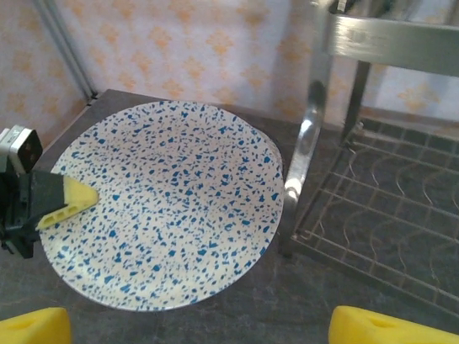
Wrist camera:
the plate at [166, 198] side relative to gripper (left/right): Left.
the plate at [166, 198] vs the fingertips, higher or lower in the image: Higher.
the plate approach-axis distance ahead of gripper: 241 mm.
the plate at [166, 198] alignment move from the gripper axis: 34 mm to the left, 77 mm down.
